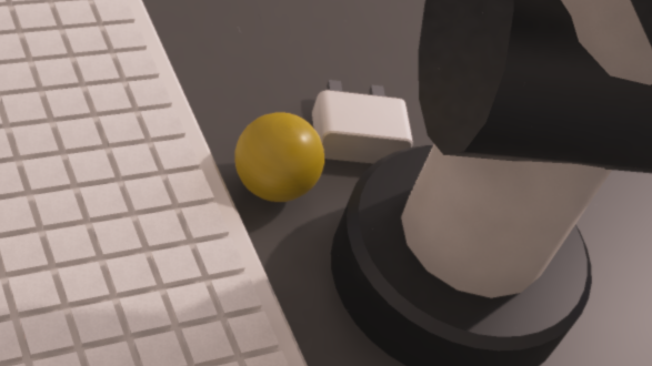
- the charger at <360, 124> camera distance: 51.0 centimetres.
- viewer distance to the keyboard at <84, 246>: 42.8 centimetres.
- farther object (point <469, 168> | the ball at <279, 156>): The ball at <279, 156>.
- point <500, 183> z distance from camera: 39.4 centimetres.
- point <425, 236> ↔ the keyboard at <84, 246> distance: 13.6 centimetres.
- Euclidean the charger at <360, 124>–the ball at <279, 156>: 6.2 centimetres.
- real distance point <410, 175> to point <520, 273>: 7.1 centimetres.
